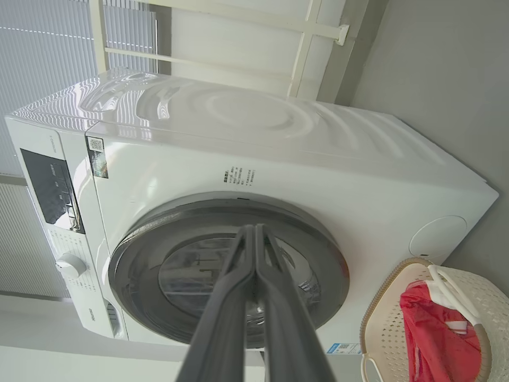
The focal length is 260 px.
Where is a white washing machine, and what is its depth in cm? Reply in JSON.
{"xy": [168, 159], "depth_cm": 39.6}
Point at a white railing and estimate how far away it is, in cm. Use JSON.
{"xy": [307, 25], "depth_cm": 102.4}
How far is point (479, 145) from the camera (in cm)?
49.9
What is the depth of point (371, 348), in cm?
56.3
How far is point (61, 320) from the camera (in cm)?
219.4
